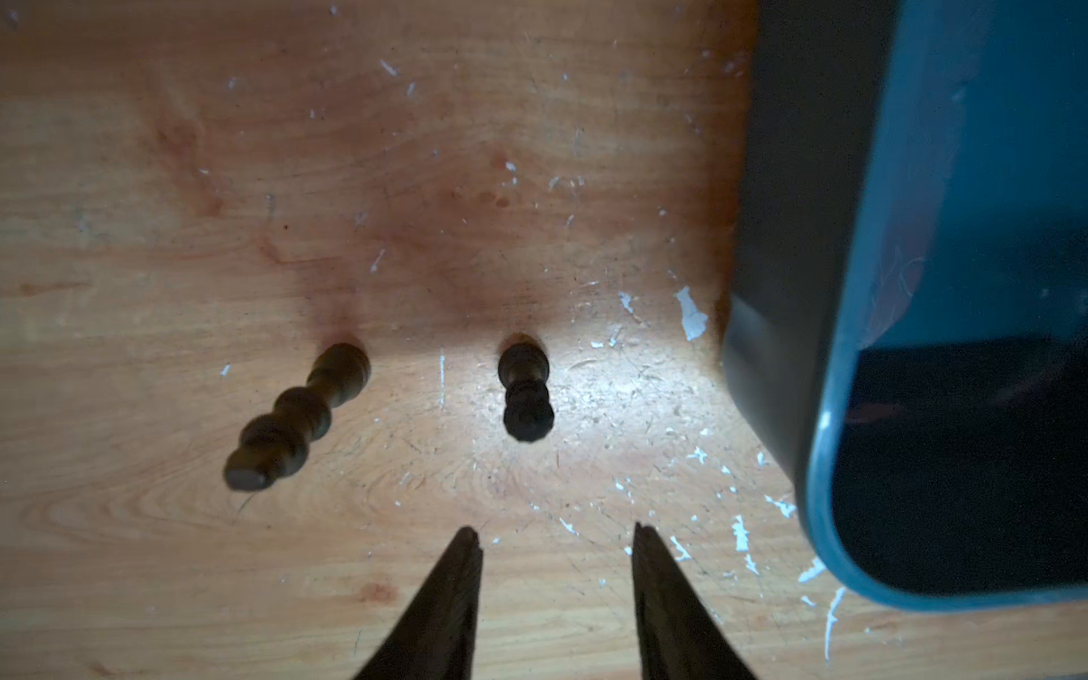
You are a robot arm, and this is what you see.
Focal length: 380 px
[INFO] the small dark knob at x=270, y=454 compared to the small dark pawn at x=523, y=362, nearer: The small dark knob.
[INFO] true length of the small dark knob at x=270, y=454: 53 millimetres.
